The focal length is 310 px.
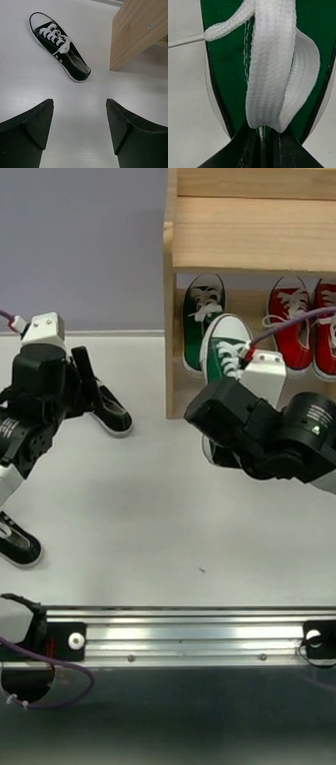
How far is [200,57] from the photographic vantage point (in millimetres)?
478

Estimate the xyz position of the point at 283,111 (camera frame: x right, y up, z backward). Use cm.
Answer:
(1.3, -1.1, -12.5)

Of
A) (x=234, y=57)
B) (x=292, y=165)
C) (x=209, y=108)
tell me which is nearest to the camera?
(x=292, y=165)

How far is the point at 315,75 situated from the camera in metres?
0.135

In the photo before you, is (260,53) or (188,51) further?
(188,51)

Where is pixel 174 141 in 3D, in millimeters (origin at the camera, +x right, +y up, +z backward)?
(-120, -91, -496)

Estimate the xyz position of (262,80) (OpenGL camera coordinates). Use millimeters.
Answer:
(4, 1, -110)

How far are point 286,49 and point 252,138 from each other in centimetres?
3.4

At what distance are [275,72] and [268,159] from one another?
0.033 meters

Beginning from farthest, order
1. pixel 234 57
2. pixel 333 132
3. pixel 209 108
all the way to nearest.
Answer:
pixel 209 108 → pixel 333 132 → pixel 234 57

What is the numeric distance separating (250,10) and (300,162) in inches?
2.40

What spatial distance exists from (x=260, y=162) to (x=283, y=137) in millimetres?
12

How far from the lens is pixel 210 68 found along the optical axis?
0.506 feet

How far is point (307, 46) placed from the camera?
13.1 cm

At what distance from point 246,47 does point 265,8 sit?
3.8 centimetres

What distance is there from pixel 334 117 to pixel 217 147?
0.183m

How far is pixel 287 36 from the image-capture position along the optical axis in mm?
104

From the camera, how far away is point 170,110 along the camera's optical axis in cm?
49.4

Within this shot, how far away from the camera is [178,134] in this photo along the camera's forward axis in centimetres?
49.3

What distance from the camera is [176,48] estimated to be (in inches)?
19.16

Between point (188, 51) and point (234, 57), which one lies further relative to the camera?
point (188, 51)

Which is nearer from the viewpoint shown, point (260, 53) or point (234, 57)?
point (260, 53)

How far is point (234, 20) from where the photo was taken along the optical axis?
0.127m
